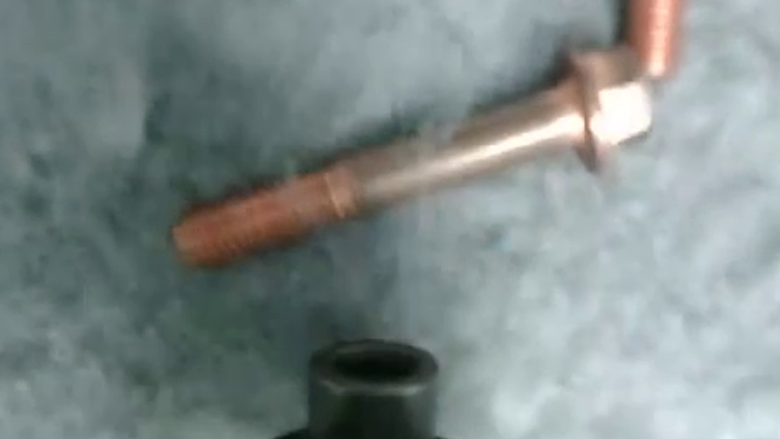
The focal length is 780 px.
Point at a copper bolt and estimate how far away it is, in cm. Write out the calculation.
Pixel: (595, 108)
Endpoints: (209, 265), (646, 86)
Size in the image = √((646 - 209)² + (265 - 86)²) = 472 px
True size ≈ 7.1 cm
Depth = focal length · true size / size in the image = 780 · 7.1 / 472 = 11.7 cm
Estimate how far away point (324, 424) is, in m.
0.108
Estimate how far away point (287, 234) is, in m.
0.120
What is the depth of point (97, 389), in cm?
12.6
